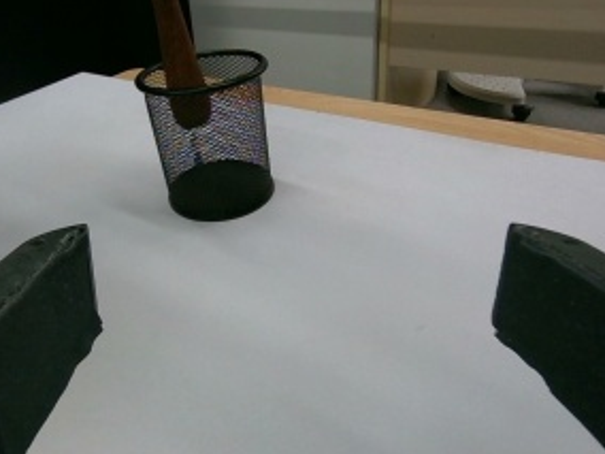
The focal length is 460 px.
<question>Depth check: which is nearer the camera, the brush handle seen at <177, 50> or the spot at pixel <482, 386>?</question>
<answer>the spot at pixel <482, 386></answer>
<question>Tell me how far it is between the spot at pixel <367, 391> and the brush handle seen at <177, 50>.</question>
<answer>240 mm</answer>
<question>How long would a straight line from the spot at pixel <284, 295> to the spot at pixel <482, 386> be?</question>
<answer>109 mm</answer>
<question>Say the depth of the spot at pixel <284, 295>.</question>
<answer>268 mm</answer>
